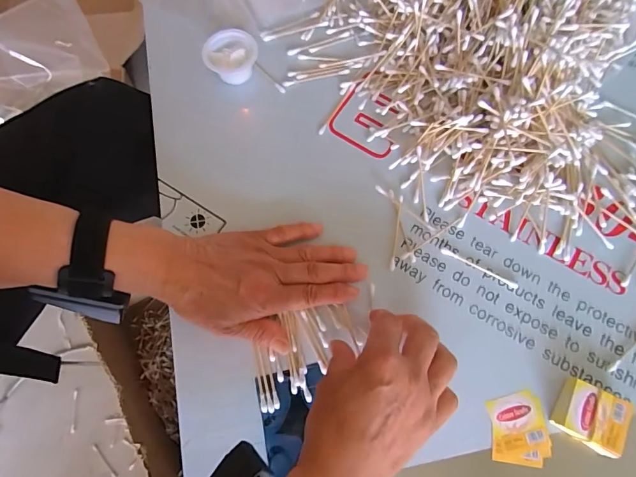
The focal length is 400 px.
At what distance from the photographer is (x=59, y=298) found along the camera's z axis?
1.039 ft

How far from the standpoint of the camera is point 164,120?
0.41m

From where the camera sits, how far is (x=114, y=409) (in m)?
0.73

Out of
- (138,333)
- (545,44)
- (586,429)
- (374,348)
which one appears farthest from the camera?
(138,333)

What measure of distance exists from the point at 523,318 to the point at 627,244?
0.12 m

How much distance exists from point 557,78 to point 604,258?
0.557ft

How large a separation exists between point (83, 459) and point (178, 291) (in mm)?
613

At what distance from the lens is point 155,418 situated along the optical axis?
26.71 inches

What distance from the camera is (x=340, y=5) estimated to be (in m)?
0.45

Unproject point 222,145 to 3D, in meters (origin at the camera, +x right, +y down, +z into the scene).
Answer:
(-0.097, -0.095, 0.405)

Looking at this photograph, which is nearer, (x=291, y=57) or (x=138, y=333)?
(x=291, y=57)

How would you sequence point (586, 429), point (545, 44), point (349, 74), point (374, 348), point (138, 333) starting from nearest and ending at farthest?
point (374, 348) < point (586, 429) < point (545, 44) < point (349, 74) < point (138, 333)

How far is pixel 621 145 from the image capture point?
391 millimetres

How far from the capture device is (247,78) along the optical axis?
16.32 inches

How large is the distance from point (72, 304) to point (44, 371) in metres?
0.10

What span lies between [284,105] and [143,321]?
1.791 feet

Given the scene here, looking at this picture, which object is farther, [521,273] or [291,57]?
[291,57]

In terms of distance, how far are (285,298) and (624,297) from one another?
300 millimetres

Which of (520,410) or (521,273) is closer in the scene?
(520,410)

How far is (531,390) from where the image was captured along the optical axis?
0.33 meters

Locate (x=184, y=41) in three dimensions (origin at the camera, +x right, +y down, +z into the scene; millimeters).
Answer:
(-146, -215, 432)

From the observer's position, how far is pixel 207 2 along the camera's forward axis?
450 mm

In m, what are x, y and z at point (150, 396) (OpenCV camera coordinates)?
(-0.289, 0.274, 0.688)
